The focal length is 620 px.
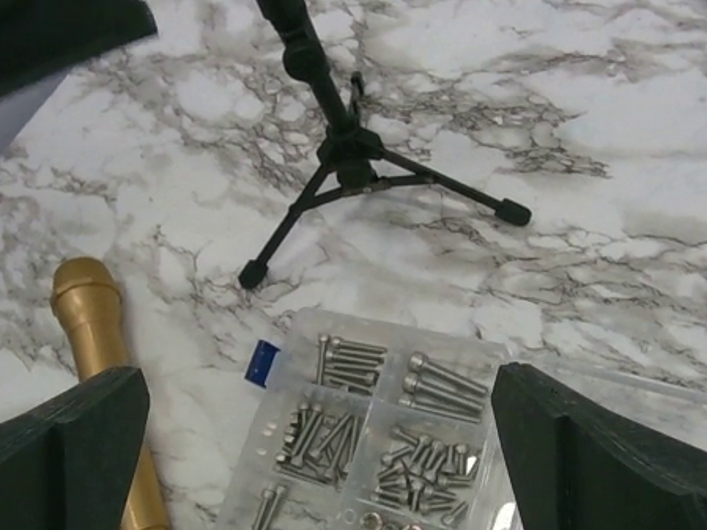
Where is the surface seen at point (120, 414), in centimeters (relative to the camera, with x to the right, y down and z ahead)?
(-5.0, 3.2, 12.9)

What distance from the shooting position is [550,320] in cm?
36.7

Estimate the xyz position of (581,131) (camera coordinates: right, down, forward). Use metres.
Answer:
(0.155, -0.091, 0.426)

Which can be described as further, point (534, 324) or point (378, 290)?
point (378, 290)

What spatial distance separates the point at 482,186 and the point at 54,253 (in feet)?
1.187

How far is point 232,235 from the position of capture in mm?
475

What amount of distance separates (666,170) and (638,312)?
0.330ft

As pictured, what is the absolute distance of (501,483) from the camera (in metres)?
0.326

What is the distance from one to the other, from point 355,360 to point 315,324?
3.7 cm

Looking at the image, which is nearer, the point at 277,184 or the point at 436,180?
the point at 436,180

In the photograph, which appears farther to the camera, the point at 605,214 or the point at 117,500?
the point at 605,214

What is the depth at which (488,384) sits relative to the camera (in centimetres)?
35.6

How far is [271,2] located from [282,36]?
2.1cm

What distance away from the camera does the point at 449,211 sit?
42.6 cm

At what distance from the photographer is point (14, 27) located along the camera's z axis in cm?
19.5

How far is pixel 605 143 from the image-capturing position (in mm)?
415

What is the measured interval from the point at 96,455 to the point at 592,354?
0.976 ft

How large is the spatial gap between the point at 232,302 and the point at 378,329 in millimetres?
115

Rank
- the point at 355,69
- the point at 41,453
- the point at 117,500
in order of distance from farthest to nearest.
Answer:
1. the point at 355,69
2. the point at 117,500
3. the point at 41,453

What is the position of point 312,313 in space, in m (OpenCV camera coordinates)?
(-0.027, 0.032, 0.404)

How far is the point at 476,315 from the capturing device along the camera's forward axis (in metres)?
0.383

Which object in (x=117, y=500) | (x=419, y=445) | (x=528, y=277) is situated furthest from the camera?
(x=528, y=277)

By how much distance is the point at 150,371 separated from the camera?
1.428ft
